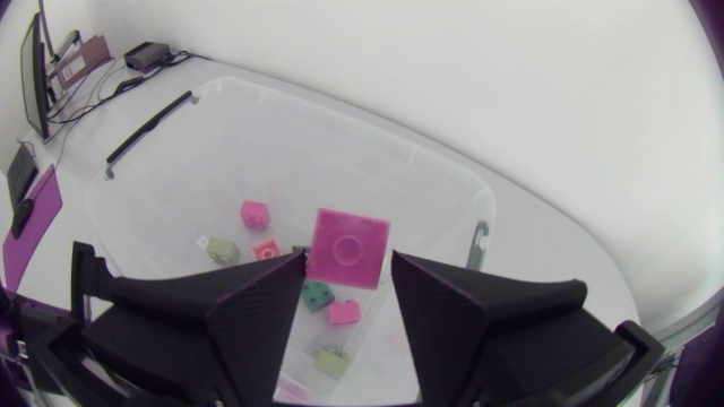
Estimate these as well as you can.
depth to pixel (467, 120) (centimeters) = 41
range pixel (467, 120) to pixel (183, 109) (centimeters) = 43
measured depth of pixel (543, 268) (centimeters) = 32
